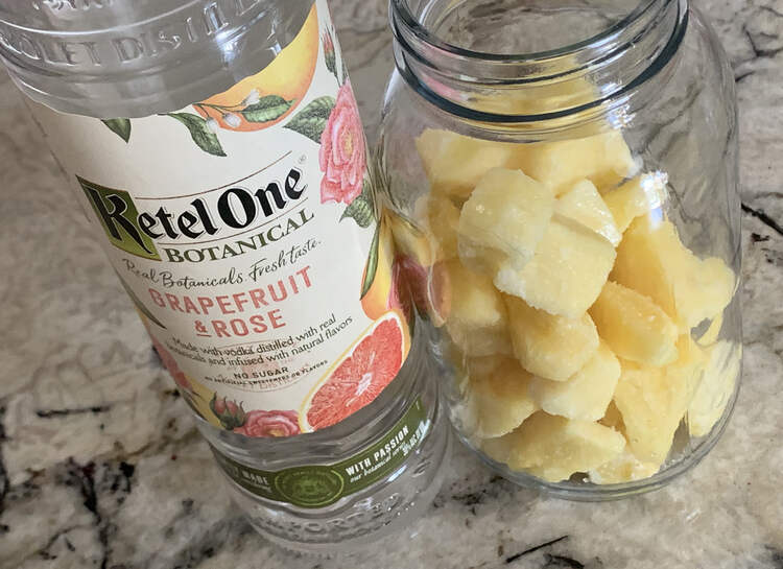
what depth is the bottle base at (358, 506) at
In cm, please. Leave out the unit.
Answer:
51.3
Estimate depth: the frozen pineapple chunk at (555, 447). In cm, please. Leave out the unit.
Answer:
47.5
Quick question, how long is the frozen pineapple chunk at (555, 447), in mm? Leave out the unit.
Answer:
44
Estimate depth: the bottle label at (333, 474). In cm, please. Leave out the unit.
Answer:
49.3
